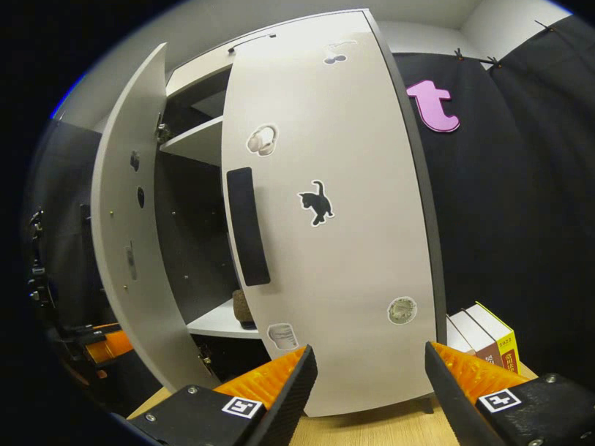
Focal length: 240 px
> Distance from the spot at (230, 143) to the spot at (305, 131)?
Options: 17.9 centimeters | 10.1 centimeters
10.1 centimeters
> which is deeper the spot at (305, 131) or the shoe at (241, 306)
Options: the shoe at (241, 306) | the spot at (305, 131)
the shoe at (241, 306)
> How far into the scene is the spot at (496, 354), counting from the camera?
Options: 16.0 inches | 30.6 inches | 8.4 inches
8.4 inches
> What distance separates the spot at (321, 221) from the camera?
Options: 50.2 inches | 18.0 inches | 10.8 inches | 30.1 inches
10.8 inches
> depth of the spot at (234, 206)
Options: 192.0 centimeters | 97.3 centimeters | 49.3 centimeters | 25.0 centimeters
25.0 centimeters
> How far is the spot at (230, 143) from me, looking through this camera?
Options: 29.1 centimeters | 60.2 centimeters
29.1 centimeters
